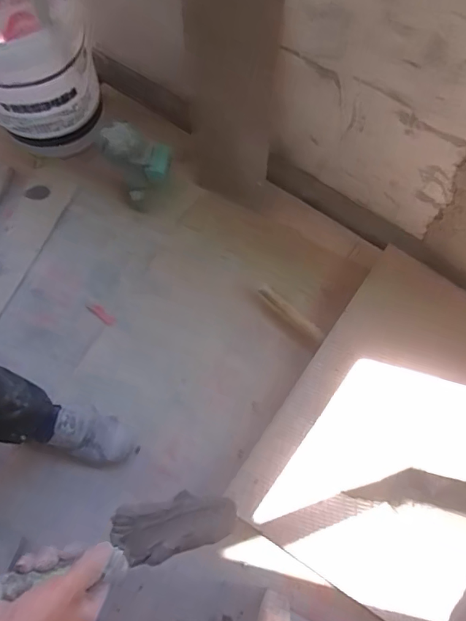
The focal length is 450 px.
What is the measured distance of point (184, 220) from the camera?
103.1 centimetres

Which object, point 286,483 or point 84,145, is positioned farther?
point 84,145

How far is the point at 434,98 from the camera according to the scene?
0.63m

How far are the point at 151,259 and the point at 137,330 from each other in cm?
15.7

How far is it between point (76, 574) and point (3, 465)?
558mm

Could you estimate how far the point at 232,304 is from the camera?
0.94 m

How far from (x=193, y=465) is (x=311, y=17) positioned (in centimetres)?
75.3

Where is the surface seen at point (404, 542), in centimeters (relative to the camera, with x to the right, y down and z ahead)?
(29.1, 39.4, 72.3)

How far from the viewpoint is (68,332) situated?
0.96m

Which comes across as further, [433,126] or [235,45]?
[235,45]

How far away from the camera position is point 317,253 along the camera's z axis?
38.48 inches

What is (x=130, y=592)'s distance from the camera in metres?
0.78

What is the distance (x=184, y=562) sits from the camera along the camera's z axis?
0.80 m

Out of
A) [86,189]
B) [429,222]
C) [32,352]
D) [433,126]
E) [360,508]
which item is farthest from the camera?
[86,189]

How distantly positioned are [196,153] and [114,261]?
1.043 ft

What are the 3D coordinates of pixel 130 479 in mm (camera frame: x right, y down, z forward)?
(-192, 325, 853)

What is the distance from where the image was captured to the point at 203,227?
1.02 meters

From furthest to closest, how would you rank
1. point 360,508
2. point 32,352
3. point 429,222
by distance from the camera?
point 32,352 > point 429,222 > point 360,508

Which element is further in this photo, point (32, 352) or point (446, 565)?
point (32, 352)

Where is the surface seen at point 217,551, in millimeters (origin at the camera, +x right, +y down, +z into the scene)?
(-25, 443, 802)

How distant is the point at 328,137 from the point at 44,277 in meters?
0.65

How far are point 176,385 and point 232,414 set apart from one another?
0.13m

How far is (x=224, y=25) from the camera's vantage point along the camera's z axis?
2.551 ft
